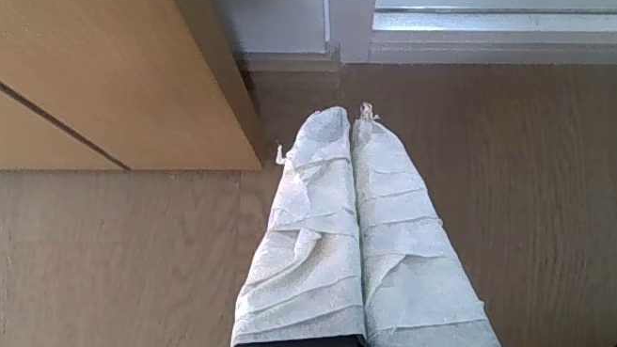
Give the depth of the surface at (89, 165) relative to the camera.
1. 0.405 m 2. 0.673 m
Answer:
2.
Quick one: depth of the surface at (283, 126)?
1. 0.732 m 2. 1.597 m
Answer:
1.
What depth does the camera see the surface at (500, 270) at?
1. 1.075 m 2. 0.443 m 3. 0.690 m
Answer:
3.
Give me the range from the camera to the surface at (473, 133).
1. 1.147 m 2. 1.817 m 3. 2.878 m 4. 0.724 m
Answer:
4.
